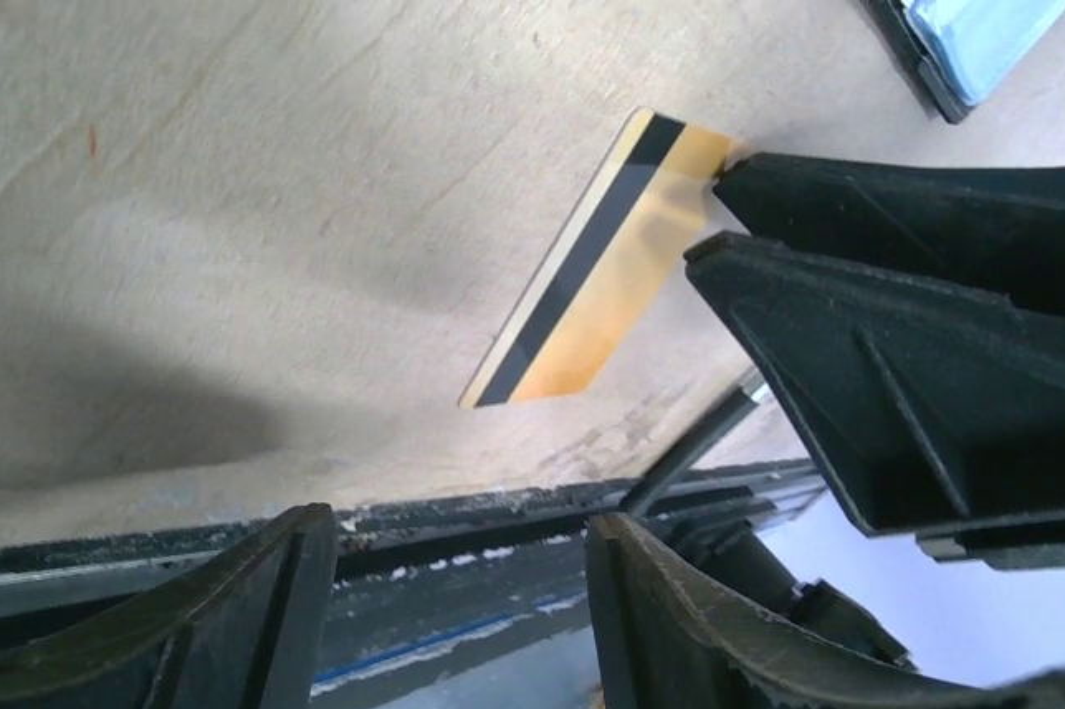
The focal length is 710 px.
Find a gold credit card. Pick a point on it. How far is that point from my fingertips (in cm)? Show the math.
Where the fingertips would meet: at (458, 519), depth ≈ 14.8 cm
Gold credit card: at (634, 223), depth ≈ 17.0 cm
Forward = object depth − fingertip depth = 17.0 − 14.8 = 2.2 cm
Right of the fingertips ≈ 4.1 cm
Down from the fingertips ≈ -6.7 cm
Total distance = √(forward² + right² + down²) = √(2.2² + 4.1² + (-6.7)²) = 8.2 cm
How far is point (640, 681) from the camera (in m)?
0.097
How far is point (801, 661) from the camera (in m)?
0.072
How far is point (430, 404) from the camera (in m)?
0.177
